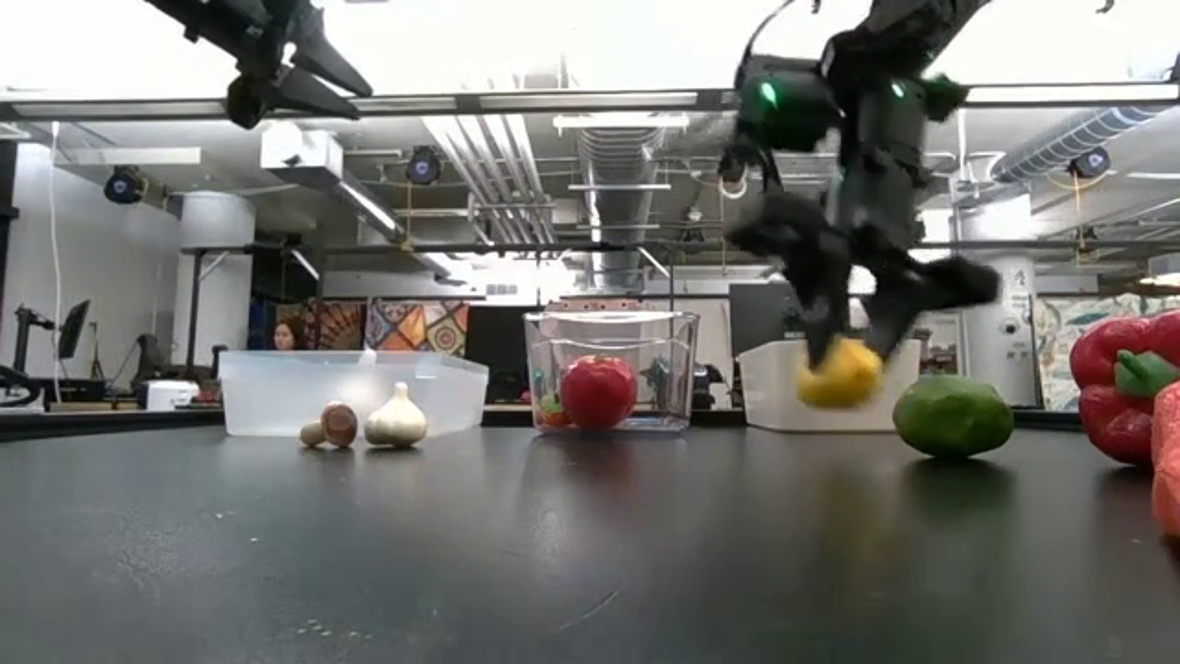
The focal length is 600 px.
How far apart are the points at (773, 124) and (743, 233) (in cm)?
9.2
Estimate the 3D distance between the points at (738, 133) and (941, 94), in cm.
13.6
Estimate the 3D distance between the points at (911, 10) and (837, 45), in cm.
4.8
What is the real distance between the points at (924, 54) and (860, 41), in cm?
5.3
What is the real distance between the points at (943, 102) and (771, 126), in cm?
11.8
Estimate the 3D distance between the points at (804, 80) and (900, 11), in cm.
6.9
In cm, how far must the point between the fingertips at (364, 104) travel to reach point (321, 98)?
3.8
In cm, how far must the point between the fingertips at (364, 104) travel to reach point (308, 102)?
4.8
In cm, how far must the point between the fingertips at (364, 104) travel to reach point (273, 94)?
7.7
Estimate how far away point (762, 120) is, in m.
0.423
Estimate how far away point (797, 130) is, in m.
0.420
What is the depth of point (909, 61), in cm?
42.1
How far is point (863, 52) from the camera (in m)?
0.402
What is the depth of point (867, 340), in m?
0.411
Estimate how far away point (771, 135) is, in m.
0.428
